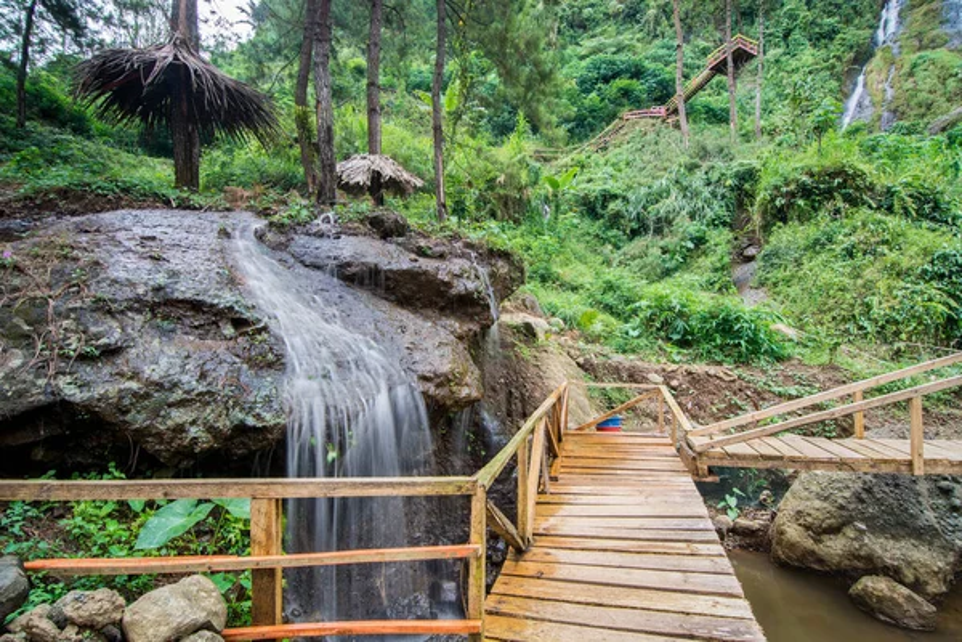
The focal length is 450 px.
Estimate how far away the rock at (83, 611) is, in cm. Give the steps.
Opposite edges: (50, 612), (125, 606)
Physical size ≈ 32.2 cm
Apparent size = √((125 − 50)² + (612 − 606)²) = 75 px
Distance from the camera = focal length × physical size / apparent size = 450 × 32.2 / 75 = 193.2 cm
